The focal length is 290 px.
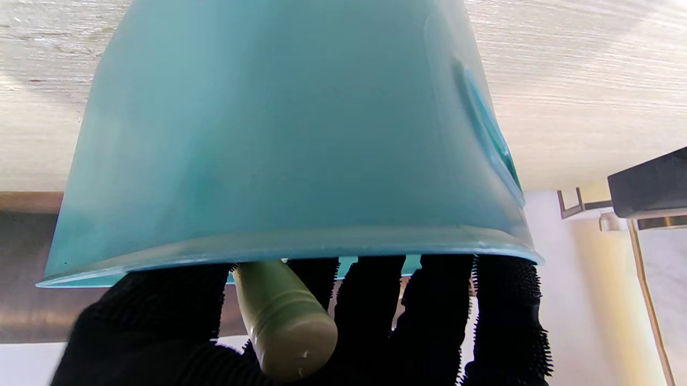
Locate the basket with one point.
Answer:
(289,139)

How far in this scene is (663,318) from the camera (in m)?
0.388

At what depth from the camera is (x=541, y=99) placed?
0.797 ft

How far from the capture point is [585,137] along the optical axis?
0.312 metres

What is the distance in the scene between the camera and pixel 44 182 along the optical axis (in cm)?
39.4

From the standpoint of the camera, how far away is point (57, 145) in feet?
0.973

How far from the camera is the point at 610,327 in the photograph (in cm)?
39.3

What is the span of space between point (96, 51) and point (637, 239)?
0.655 m

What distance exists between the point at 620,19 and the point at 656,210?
38.1 centimetres

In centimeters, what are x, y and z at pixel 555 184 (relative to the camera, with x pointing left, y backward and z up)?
(-34.4, -45.6, 3.2)

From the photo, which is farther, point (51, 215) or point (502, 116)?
point (51, 215)

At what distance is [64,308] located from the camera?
0.394 meters

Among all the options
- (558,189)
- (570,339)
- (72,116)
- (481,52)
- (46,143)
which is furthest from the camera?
(558,189)

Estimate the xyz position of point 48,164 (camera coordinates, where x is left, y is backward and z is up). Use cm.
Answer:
(34.0, -34.2, 4.8)

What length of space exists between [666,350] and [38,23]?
28.09 inches

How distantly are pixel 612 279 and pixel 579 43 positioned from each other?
0.394m

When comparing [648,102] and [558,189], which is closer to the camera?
[648,102]

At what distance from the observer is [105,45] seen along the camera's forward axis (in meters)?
0.177

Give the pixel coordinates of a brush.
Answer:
(284,321)
